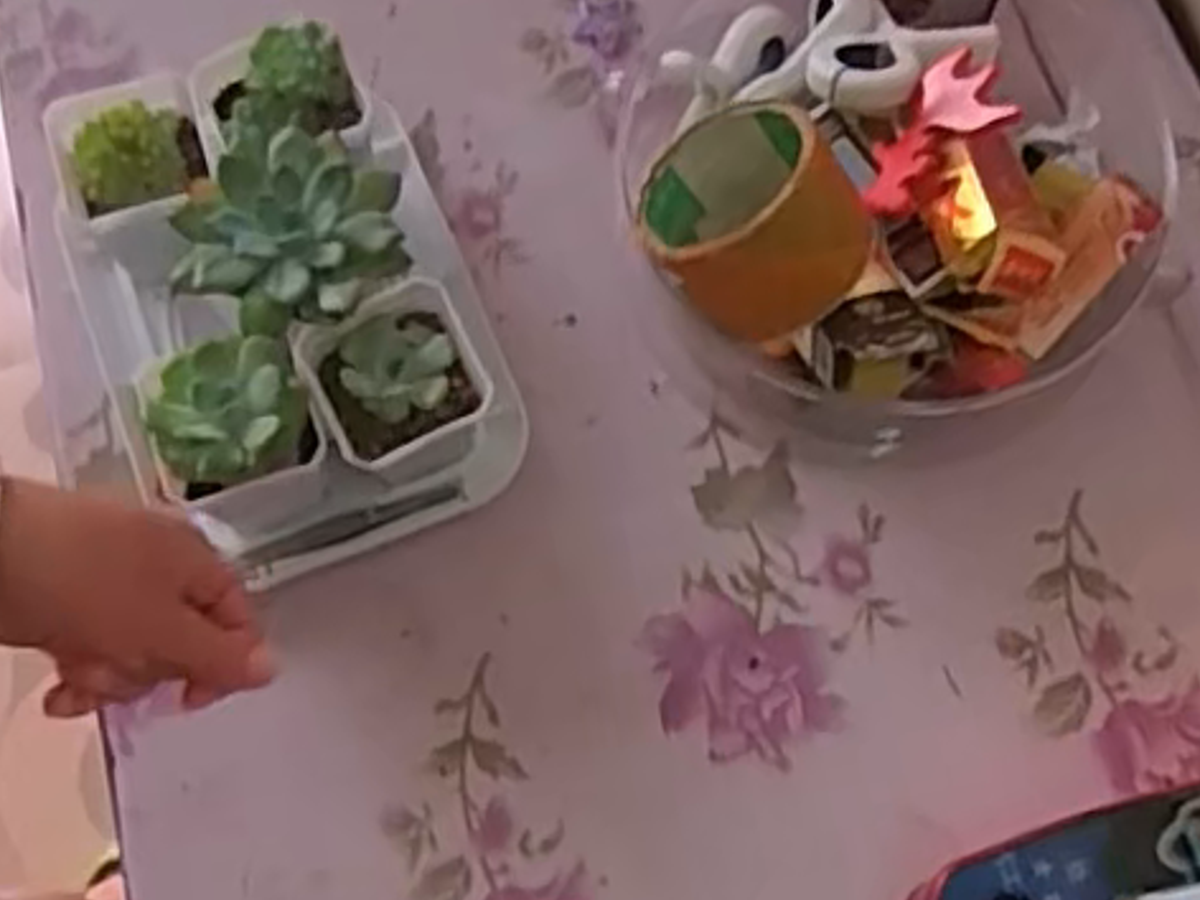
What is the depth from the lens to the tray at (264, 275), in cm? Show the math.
Opposite edges: (195, 66), (375, 549)
Physical size parallel to the image plane ~ 23.6 cm
Apparent size = sqrt((375 - 195)**2 + (549 - 66)**2) = 515 px
Focal length ~ 1460 px
Depth = focal length * physical size / apparent size = 1460 * 23.6 / 515 = 66.9 cm
